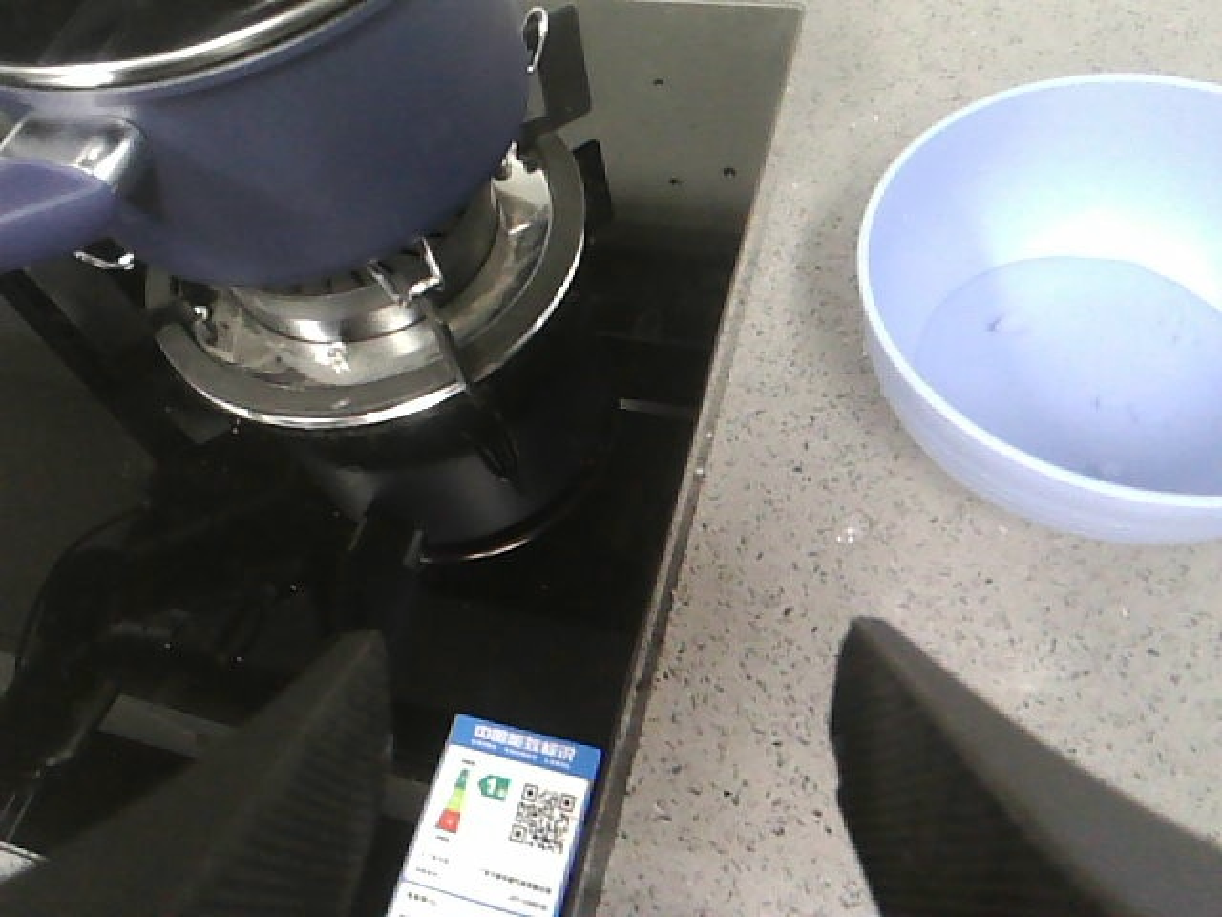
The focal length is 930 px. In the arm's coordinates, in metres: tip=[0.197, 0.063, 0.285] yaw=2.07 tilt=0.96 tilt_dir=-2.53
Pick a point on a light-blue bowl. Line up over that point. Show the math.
Light-blue bowl: at (1041, 247)
Spot straight below the gripper: (721, 894)
Error right in the image ≈ 0.130 m
Error up in the image ≈ 0.196 m
Image right, in the arm's axes = (cos(yaw), sin(yaw)) = (cos(2.07), sin(2.07)) = (-0.479, 0.878)
Image up, in the arm's axes = (-sin(yaw), cos(yaw)) = (-0.878, -0.479)
Move = error right × image right + error up × image up = 0.130 × (-0.479, 0.878) + 0.196 × (-0.878, -0.479) = (-0.234, 0.020) m
New position = tip + move = (0.197, 0.063) + (-0.234, 0.020) = (-0.037, 0.083) m
Length of the move = √((-0.234)² + 0.020²) = 0.235 m
Already lined up (within 0.02 m)? 0.235 ≥ 0.02, so no
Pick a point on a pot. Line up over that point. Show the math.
Pot: at (249, 142)
Spot straight below the gripper: (721, 894)
Error right in the image ≈ -0.099 m
Error up in the image ≈ 0.165 m
Image right, in the arm's axes = (cos(yaw), sin(yaw)) = (cos(2.07), sin(2.07)) = (-0.479, 0.878)
Image up, in the arm's axes = (-sin(yaw), cos(yaw)) = (-0.878, -0.479)
Move = error right × image right + error up × image up = -0.099 × (-0.479, 0.878) + 0.165 × (-0.878, -0.479) = (-0.097, -0.166) m
New position = tip + move = (0.197, 0.063) + (-0.097, -0.166) = (0.100, -0.103) m
Length of the move = √((-0.097)² + (-0.166)²) = 0.192 m
Already lined up (within 0.02 m)? 0.192 ≥ 0.02, so no
